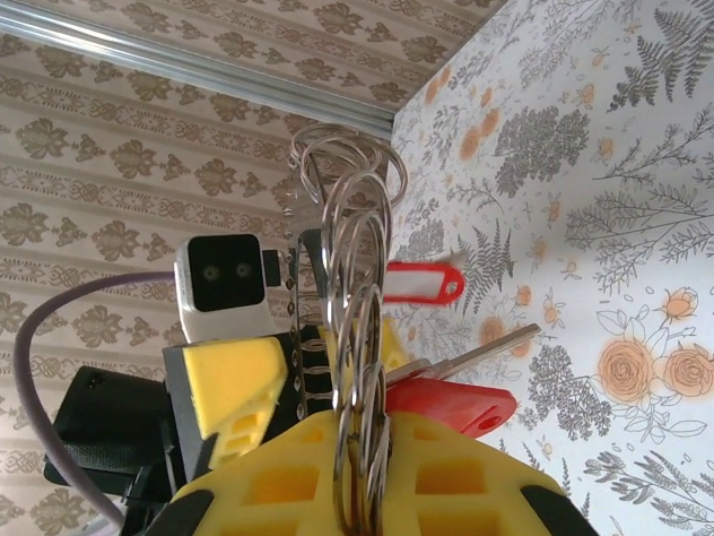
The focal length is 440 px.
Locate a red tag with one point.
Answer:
(419, 283)

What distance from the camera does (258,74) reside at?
2.590 ft

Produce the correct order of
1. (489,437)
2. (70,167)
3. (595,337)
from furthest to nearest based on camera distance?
1. (70,167)
2. (489,437)
3. (595,337)

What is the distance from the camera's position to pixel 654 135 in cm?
29.1

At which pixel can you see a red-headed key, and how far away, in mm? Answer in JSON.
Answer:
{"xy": [471, 405], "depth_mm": 117}

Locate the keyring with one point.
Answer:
[346,223]

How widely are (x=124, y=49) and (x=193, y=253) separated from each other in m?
0.690

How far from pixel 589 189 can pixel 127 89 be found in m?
0.748

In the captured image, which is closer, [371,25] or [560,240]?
[560,240]

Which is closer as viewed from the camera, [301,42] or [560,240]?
[560,240]

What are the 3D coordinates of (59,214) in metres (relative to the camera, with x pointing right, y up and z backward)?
(-0.477, 0.086, -0.702)

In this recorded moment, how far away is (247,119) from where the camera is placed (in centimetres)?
81.2

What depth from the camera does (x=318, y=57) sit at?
0.724m

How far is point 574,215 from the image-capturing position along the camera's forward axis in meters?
0.349

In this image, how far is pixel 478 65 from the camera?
539 mm

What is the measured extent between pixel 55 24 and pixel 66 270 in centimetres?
39.5

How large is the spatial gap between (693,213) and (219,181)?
0.702 meters

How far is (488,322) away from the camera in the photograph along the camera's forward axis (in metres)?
0.433

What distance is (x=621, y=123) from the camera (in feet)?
1.047

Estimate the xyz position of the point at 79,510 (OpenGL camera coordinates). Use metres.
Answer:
(-0.417, -0.364, -0.659)
